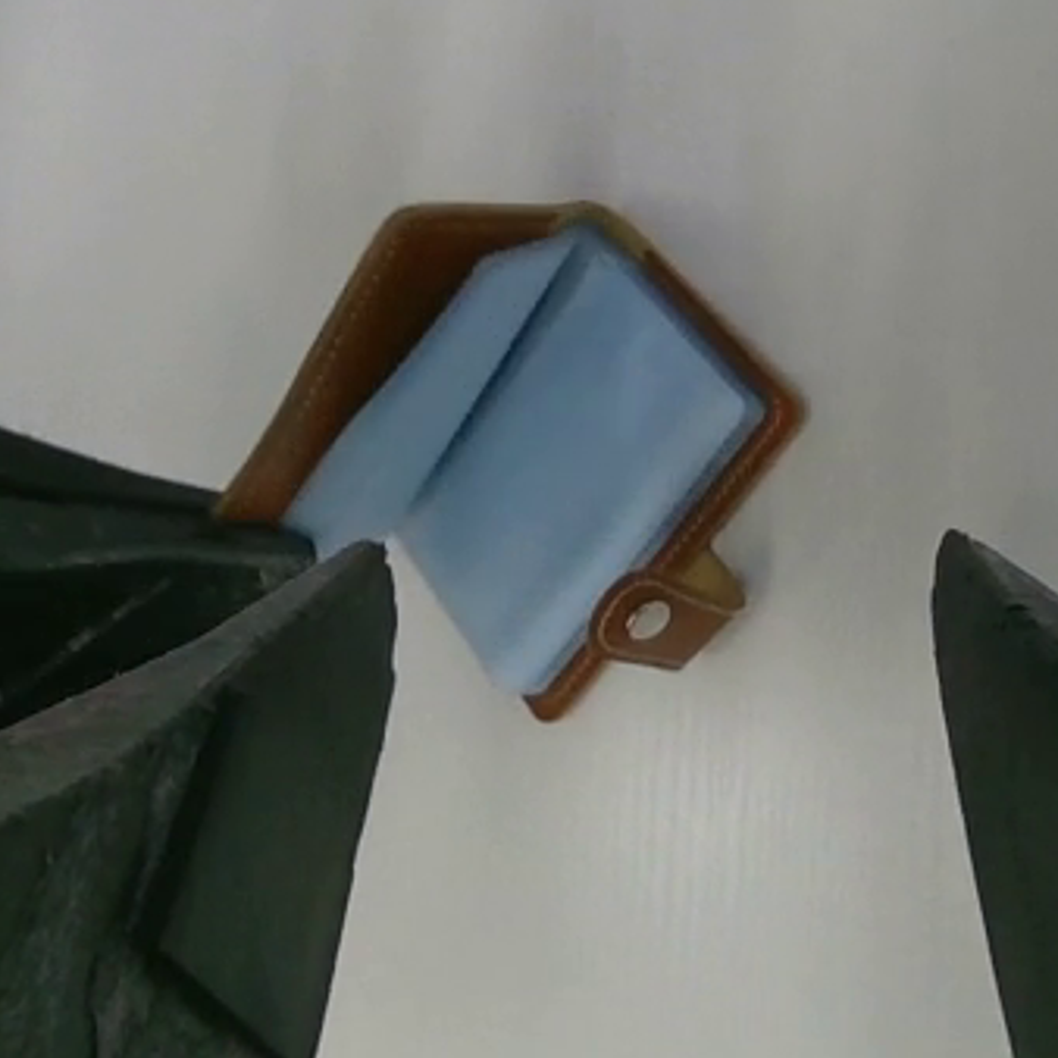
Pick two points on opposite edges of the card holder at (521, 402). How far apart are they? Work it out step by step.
Physical size ≈ 9.6 cm
Edge pixels: (332, 310), (713, 551)
Apparent size = sqrt((713 - 332)^2 + (551 - 310)^2) = 451 px
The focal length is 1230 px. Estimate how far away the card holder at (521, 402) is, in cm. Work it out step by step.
Depth = focal length * physical size / apparent size = 1230 * 9.6 / 451 = 26.2 cm
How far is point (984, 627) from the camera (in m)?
0.12
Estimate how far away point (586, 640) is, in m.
0.28
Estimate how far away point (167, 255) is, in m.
0.39
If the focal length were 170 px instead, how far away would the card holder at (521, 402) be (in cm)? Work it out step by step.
Depth = focal length * physical size / apparent size = 170 * 9.6 / 451 = 3.6 cm
